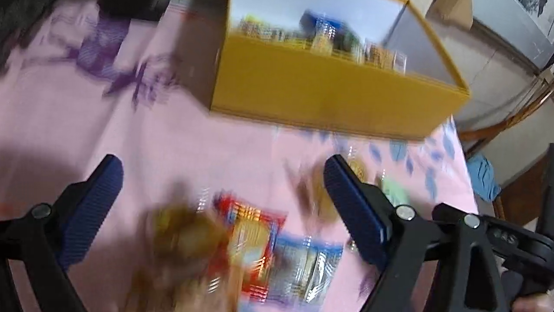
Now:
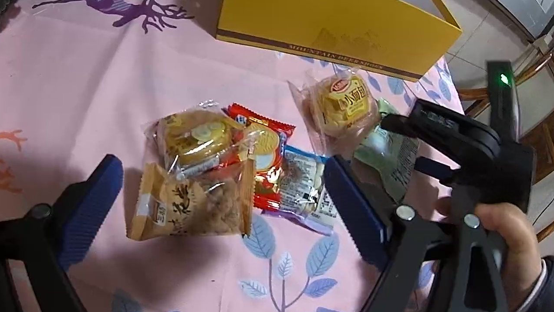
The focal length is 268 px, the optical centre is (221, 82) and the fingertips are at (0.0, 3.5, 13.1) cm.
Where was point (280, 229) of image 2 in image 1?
out of view
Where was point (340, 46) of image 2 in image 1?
[340, 121]
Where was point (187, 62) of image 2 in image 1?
[178, 145]
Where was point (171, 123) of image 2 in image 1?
[159, 223]
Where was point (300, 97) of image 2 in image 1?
[295, 181]
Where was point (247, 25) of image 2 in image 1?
[241, 105]
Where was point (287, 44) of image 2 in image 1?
[284, 121]
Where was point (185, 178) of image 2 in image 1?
[172, 281]
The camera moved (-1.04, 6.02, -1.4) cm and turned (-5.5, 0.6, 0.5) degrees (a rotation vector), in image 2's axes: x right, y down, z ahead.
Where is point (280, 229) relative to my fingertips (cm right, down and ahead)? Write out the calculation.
Same point in image 1: out of view, so can't triangulate
Depth by eye: about 19.8 cm
Right of the camera: about 5.0 cm
Down from the camera: about 12.3 cm
From the fingertips = (right, down, depth) - fingertips = (5.0, 12.3, 19.8) - (0.0, 3.5, 13.1) = (5.0, 8.8, 6.7) cm
Would closing now pinch that exact spot? no
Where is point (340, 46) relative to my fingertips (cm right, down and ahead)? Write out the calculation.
Same point in image 1: (340, 121)
Lens distortion: too large to triangulate
Depth by eye: about 30.4 cm
Right of the camera: about 14.6 cm
Down from the camera: about -4.4 cm
From the fingertips = (right, down, depth) - fingertips = (14.6, -4.4, 30.4) - (0.0, 3.5, 13.1) = (14.6, -7.9, 17.3) cm
Would closing now pinch that exact spot? no
